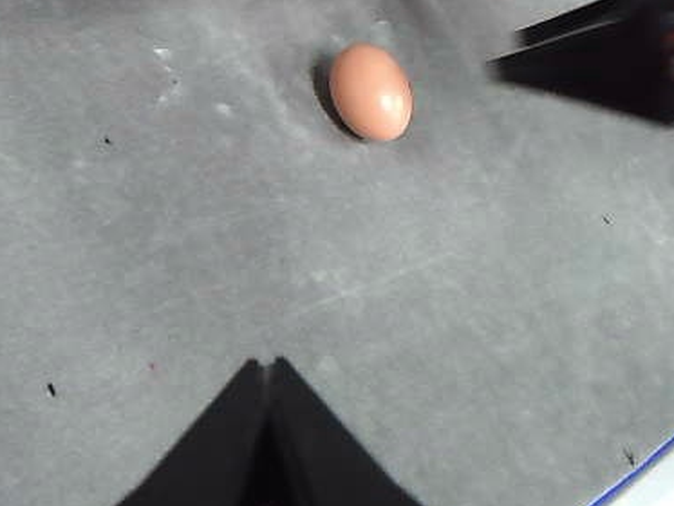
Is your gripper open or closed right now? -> My gripper is open, with its two fingers spread well apart.
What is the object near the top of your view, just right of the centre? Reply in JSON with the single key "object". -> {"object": "brown egg"}
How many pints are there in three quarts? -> There are six pints in three quarts.
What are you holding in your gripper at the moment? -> Nothing
In three-dimensional space, how far apart are the egg @ (373, 94) and the point at (89, 344)? -> Approximately 0.21 m.
The point at (89, 344) or the egg @ (373, 94), which one's closer? -> The point at (89, 344) is closer to the camera.
Estimate the true distance between the point at (33, 418) and the point at (539, 69). -> approx 0.28 m
Is it the case that the point at (288, 2) is closer to the camera than the point at (33, 418)? (yes/no) -> No
